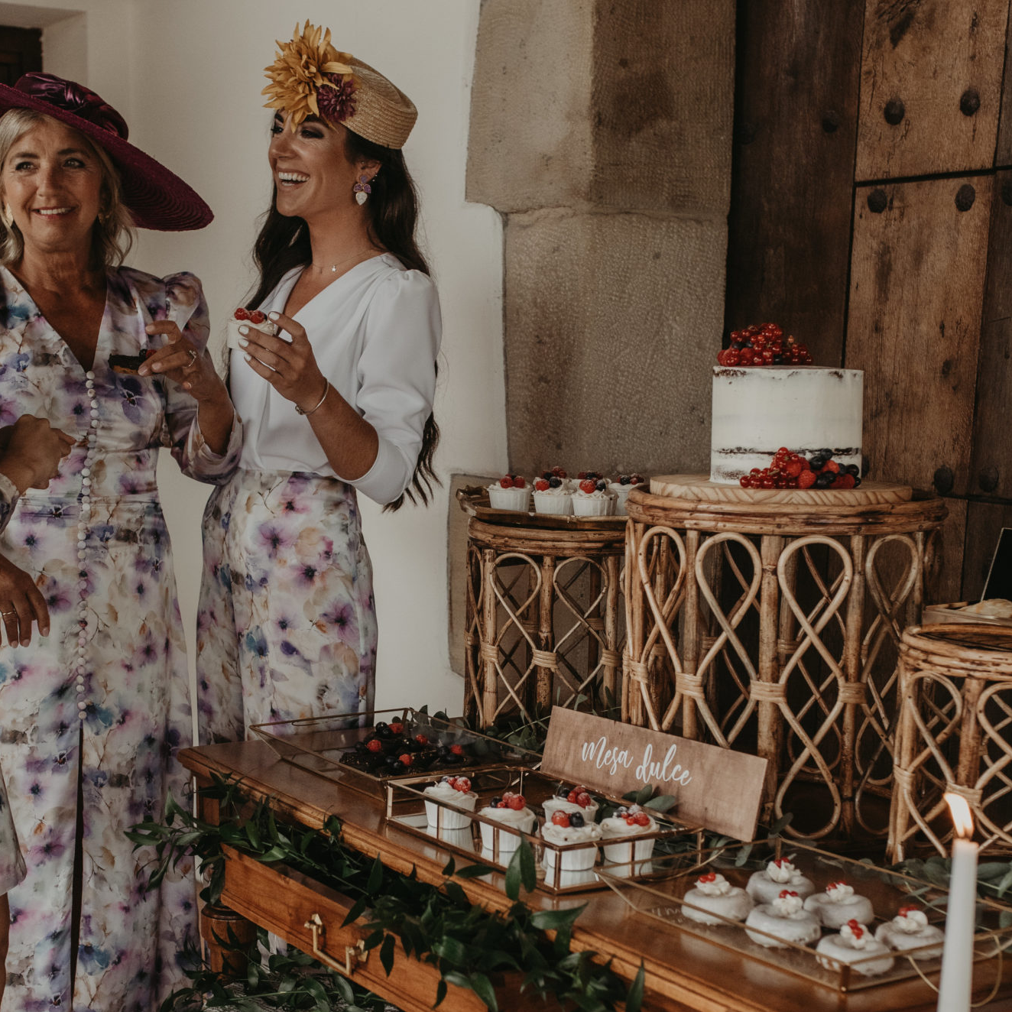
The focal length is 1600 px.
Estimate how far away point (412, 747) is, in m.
2.199
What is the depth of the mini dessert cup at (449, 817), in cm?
183.4
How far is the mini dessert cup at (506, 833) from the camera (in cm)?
176.7
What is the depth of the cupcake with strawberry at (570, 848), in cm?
165.5
